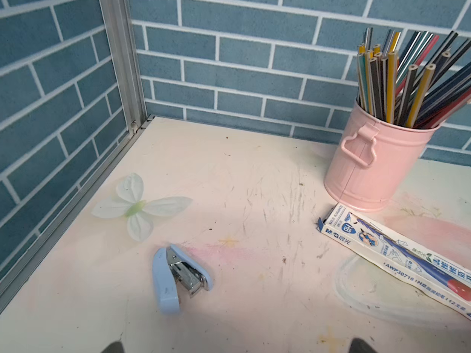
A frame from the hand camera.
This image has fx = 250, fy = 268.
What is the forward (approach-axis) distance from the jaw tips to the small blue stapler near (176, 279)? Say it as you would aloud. Five inches.
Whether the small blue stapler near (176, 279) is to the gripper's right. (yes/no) No.
